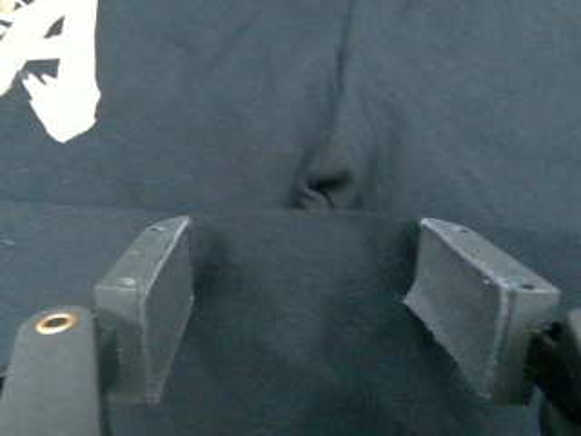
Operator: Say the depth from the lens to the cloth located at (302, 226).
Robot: It's roughly 0.102 meters from the lens.
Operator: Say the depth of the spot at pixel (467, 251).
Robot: It's roughly 0.079 meters from the lens.
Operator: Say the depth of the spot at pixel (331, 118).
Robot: It's roughly 0.132 meters from the lens.
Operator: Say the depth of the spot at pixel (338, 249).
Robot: It's roughly 0.098 meters from the lens.
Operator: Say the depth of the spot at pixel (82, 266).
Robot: It's roughly 0.109 meters from the lens.
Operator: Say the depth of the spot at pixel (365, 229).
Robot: It's roughly 0.100 meters from the lens.
